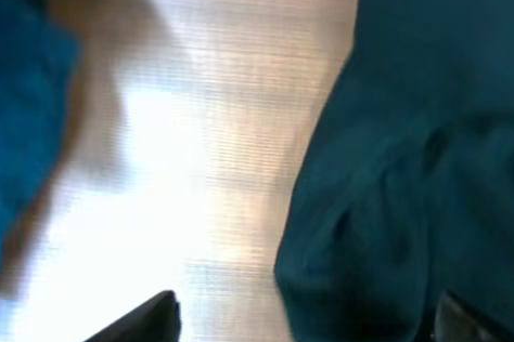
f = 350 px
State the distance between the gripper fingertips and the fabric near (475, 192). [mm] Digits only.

174

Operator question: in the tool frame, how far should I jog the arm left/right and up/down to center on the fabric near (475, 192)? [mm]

108 right / 33 down

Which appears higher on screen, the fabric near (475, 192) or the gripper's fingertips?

the fabric near (475, 192)

